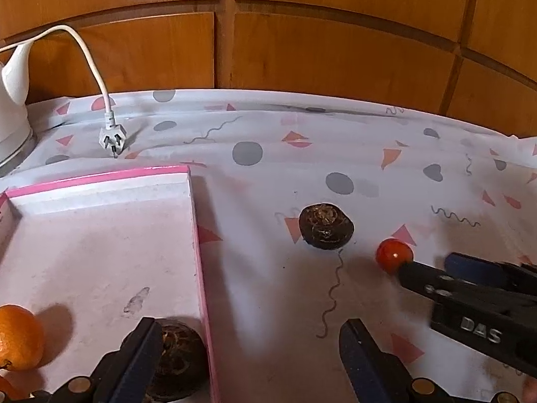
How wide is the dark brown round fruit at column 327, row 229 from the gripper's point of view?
4.3 centimetres
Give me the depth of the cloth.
32.6 centimetres
